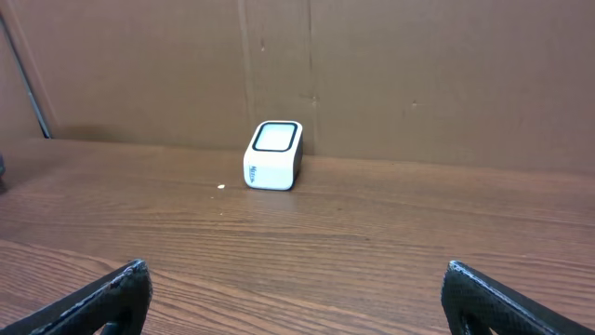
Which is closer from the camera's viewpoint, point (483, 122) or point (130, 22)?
point (483, 122)

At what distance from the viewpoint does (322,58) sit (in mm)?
578

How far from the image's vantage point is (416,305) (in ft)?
0.983

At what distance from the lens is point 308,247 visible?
1.280ft

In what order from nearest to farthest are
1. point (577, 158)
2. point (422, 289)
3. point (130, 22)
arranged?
point (422, 289) < point (577, 158) < point (130, 22)

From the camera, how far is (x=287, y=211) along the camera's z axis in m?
0.466

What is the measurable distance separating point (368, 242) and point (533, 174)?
1.205 ft

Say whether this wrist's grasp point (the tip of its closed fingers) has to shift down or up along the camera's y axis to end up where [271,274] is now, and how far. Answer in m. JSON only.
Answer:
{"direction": "down", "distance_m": 0.090}

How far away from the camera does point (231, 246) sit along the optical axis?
1.308 ft

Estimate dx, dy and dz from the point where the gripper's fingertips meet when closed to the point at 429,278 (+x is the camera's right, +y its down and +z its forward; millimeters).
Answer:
(149, 89, 236)

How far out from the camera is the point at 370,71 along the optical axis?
1.840 feet

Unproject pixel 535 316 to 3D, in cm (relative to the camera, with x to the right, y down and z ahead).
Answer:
(4.9, 3.0, 6.0)

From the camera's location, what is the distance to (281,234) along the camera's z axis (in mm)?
416

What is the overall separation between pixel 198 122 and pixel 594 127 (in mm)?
765

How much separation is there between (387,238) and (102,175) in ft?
1.907

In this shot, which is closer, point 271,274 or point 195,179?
point 271,274

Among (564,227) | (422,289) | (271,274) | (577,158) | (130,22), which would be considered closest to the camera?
(422,289)

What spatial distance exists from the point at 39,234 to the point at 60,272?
0.121 m

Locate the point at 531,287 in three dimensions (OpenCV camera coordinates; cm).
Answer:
(24.7, 12.6, 31.2)

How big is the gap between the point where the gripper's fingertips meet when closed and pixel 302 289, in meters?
0.253

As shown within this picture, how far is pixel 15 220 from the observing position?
19.22 inches

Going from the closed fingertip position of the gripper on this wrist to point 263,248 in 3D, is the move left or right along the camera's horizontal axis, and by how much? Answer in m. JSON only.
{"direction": "left", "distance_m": 0.040}

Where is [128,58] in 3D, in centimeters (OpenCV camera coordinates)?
(-39.8, -25.9, 71.7)

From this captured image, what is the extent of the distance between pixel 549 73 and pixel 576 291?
34.9 centimetres

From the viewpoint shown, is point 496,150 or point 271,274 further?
point 496,150

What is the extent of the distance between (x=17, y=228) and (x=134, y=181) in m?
0.184

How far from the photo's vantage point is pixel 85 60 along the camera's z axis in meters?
0.762
